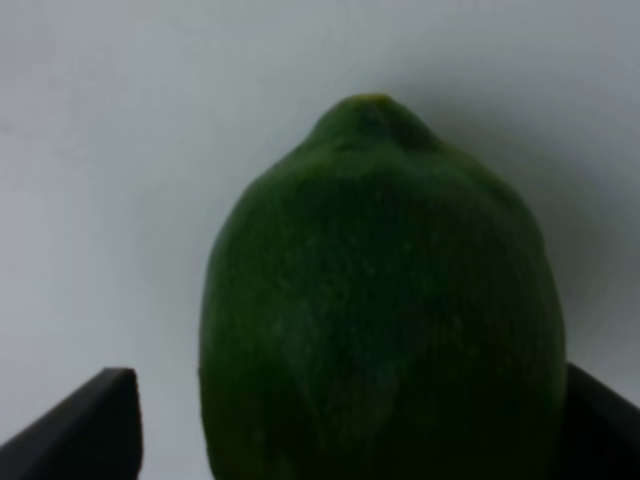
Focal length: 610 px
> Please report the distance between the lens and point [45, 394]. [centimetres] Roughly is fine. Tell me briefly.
Point [45, 394] sits about 18 cm away.
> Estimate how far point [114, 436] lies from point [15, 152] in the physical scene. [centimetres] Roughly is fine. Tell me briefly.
Roughly 8 cm in a straight line.
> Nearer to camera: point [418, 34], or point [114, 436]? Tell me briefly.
Point [114, 436].
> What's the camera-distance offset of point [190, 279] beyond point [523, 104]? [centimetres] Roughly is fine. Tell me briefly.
Estimated 3 cm.
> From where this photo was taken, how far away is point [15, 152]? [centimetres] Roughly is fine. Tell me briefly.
Approximately 15 cm.
